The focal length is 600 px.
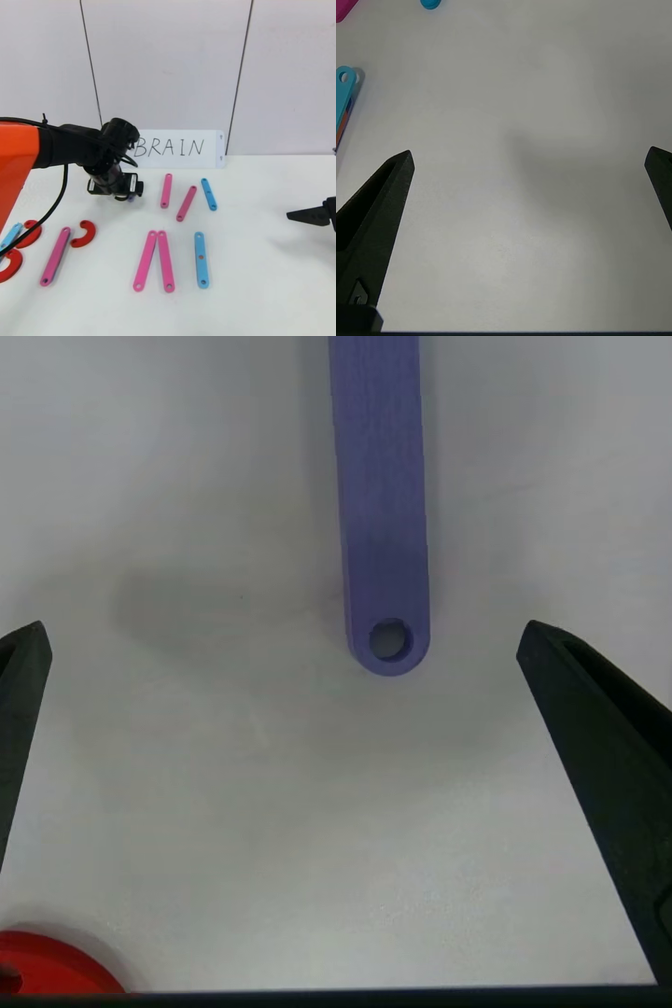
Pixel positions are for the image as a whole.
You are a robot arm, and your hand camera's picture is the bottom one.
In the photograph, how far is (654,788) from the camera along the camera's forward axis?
0.087 metres

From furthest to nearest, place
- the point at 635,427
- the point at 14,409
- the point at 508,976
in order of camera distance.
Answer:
the point at 508,976 → the point at 635,427 → the point at 14,409

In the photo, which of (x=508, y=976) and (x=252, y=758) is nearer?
(x=252, y=758)

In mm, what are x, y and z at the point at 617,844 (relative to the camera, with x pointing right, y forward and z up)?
(41, 97, -26)

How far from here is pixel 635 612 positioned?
6.02 inches

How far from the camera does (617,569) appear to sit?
0.493 ft

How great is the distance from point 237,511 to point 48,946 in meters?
0.120

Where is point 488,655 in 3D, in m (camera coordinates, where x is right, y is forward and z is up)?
(0.035, 0.150, 0.004)

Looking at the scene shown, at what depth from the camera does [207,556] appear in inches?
5.38

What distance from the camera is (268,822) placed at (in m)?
0.151

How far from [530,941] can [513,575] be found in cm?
9.6

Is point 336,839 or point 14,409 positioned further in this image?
point 336,839

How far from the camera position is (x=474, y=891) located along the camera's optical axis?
0.532ft

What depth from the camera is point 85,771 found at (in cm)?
14.2

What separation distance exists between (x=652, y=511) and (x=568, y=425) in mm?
28

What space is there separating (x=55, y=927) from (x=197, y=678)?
78 mm

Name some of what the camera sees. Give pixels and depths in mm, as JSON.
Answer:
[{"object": "purple strip", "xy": [382, 523], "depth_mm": 136}]

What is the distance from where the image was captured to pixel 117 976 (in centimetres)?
15.4
